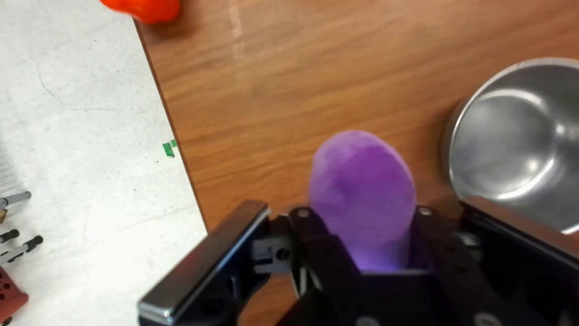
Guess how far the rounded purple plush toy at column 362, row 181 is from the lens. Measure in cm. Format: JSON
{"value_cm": 13.5}
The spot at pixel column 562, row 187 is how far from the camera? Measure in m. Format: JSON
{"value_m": 0.265}
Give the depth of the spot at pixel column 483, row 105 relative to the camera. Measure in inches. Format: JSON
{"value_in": 10.5}
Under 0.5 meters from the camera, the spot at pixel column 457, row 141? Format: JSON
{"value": true}
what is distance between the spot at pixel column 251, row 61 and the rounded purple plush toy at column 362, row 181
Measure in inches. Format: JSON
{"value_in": 7.0}
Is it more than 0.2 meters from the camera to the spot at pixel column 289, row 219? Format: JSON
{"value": false}
